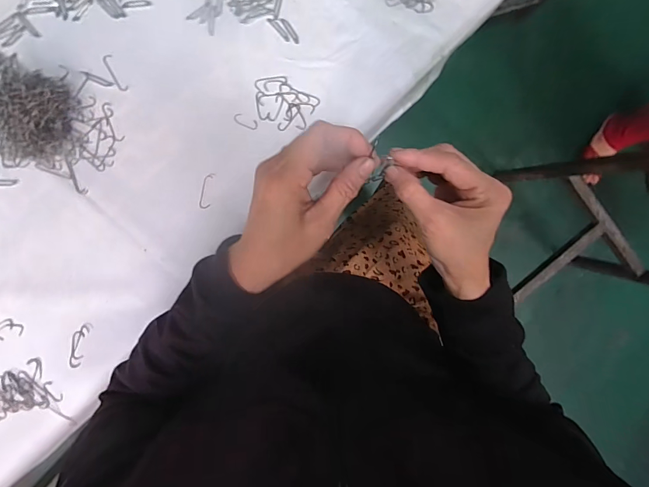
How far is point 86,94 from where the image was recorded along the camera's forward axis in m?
0.425

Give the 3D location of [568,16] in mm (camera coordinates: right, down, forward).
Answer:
(784, -728, 1176)

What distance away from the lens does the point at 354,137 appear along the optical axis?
0.236m

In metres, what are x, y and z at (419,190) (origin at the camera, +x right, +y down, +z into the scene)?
(0.071, -0.040, 0.272)

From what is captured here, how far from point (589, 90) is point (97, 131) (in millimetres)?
1409

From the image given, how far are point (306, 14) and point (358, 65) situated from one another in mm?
84

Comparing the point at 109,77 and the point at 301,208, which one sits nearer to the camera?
the point at 301,208

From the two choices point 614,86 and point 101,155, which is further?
point 614,86

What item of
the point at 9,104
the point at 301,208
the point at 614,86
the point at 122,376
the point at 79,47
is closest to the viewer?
the point at 301,208

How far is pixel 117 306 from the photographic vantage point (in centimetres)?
45.3

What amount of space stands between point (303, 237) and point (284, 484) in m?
0.158

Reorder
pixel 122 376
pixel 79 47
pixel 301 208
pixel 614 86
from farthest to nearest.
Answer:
pixel 614 86 > pixel 79 47 > pixel 122 376 > pixel 301 208

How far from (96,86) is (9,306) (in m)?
0.286

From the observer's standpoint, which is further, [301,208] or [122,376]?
[122,376]

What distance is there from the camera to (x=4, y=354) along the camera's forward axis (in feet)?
1.480

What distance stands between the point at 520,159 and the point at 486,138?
15.2 centimetres

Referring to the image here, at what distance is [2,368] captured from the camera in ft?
1.483

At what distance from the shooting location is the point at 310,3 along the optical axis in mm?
431

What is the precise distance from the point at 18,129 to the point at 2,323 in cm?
23.5

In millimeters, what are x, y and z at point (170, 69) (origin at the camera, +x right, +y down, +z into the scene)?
(-179, -203, 426)

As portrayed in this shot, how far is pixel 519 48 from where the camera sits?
1.257 m

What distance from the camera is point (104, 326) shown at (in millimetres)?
453

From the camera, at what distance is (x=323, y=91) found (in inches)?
17.42
